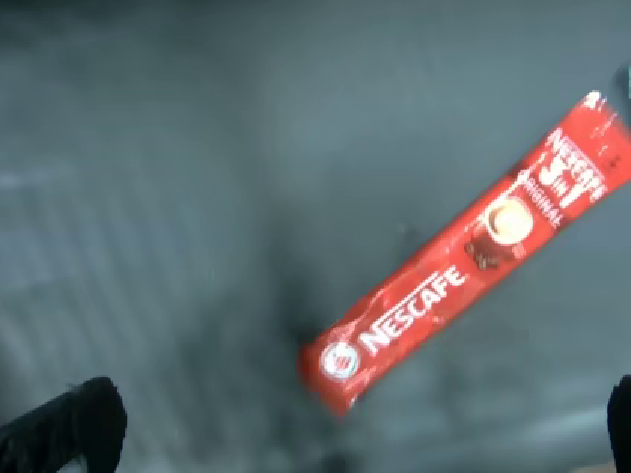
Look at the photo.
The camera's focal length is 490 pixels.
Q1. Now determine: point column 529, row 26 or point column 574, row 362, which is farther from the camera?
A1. Point column 574, row 362.

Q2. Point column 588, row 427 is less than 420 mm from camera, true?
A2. Yes.

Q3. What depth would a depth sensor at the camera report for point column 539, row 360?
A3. 195 mm.

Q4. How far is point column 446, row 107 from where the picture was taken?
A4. 173 mm.

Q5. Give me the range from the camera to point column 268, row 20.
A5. 173 mm.

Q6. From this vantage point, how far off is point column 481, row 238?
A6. 177 mm.

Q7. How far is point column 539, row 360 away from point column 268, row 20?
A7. 170 mm.

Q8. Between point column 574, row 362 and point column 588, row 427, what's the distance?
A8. 30 mm.

